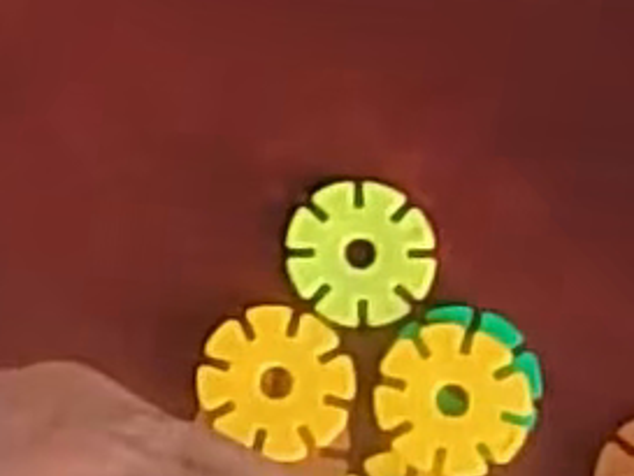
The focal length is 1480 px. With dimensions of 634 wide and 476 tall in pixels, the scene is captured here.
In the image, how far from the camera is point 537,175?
334 mm

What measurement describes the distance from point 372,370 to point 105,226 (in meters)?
0.066

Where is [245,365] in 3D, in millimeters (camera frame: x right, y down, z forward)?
(-15, 27, 311)

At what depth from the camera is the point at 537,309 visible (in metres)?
0.325

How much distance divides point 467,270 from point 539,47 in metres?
0.054

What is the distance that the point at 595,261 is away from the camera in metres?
0.330

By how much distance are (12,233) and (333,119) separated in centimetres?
7.5

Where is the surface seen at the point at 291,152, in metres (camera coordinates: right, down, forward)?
(-0.006, -0.019, 0.326)

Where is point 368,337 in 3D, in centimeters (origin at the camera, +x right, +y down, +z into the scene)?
(1.1, 2.1, 31.8)

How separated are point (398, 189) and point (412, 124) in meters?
0.015

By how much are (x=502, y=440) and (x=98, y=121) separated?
111 millimetres

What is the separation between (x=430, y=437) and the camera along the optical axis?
1.022 feet

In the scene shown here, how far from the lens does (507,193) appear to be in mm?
332

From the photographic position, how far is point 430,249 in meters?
0.324

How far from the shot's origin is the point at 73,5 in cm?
33.1

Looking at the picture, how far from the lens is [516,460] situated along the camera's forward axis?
1.028 ft

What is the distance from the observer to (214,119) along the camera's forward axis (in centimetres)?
32.7
